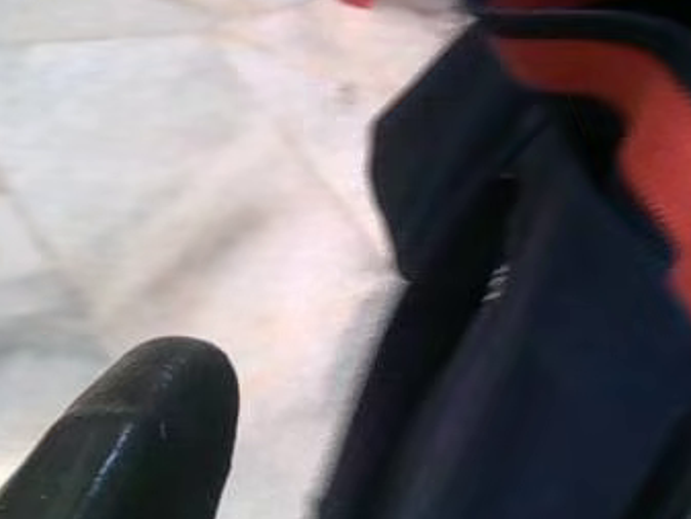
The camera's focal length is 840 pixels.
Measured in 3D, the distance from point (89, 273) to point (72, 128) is 7.9 in.
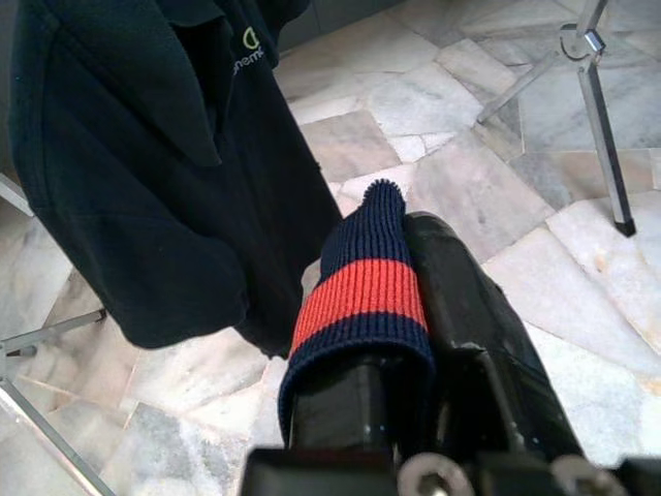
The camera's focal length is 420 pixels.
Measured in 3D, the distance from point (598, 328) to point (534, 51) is 32.5 in.
